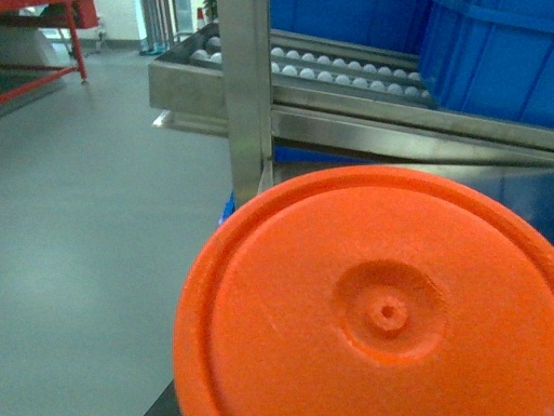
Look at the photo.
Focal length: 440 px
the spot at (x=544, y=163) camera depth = 67 centimetres
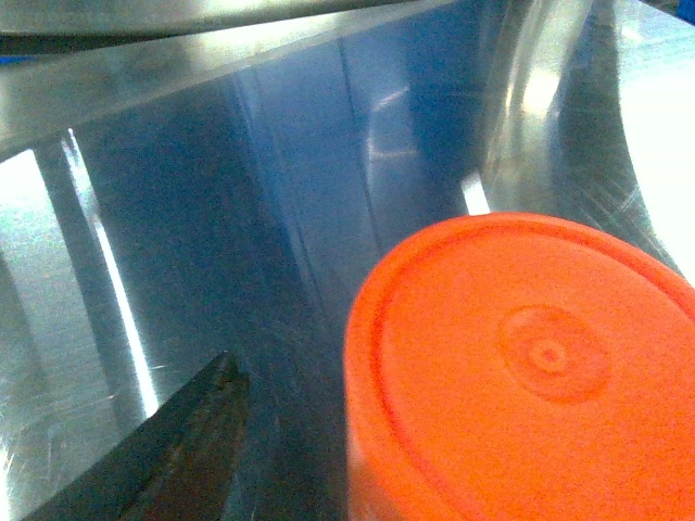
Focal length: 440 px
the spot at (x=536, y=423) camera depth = 6 centimetres
